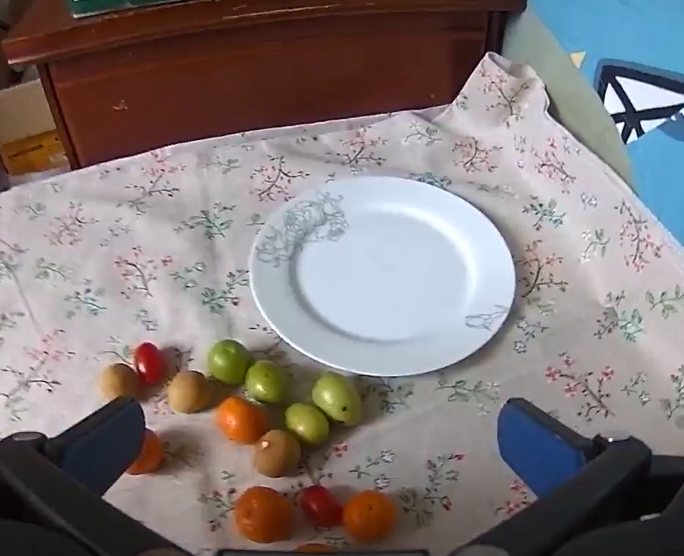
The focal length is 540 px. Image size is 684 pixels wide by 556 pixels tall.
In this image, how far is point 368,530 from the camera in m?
0.280

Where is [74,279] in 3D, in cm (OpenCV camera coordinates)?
(-22.9, 0.2, 42.5)

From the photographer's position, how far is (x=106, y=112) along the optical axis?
477 millimetres

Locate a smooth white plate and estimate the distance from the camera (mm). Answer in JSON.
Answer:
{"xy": [383, 275], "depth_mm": 426}

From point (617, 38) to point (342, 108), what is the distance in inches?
11.31

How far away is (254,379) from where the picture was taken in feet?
1.117

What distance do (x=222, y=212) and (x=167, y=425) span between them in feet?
0.680

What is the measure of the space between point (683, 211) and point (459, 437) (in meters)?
0.218

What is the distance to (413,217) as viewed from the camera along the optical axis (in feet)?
1.535

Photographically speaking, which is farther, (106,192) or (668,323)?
(106,192)

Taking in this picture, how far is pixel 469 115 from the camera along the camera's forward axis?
0.541 meters

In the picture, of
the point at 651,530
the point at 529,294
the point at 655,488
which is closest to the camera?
the point at 651,530

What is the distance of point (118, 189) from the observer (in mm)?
495

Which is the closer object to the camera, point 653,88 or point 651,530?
point 651,530

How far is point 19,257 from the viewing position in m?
0.441

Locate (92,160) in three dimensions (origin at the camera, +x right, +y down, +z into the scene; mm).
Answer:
(-259, -122, 514)

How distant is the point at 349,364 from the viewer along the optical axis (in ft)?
1.181

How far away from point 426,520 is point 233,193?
330mm
